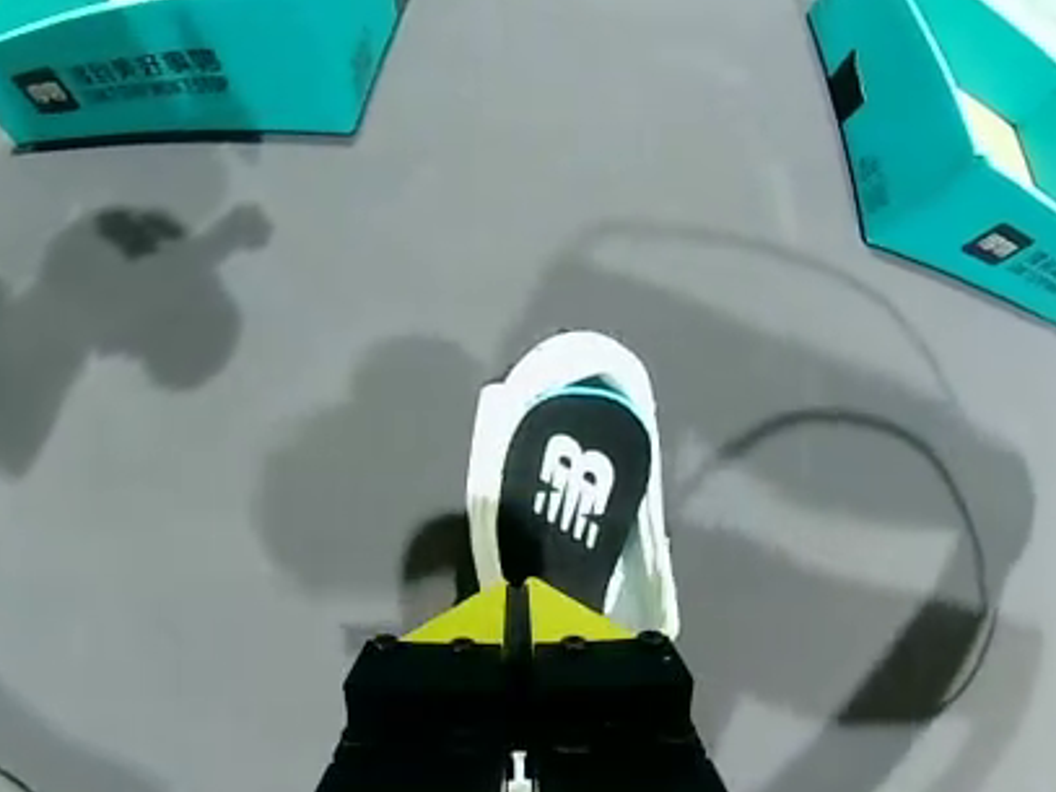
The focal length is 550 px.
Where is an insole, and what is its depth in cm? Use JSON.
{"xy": [577, 460], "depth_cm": 21.6}
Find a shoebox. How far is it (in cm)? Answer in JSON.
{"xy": [242, 61], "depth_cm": 26.8}
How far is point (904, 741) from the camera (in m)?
0.290
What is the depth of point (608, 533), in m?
0.233
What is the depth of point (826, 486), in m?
0.325
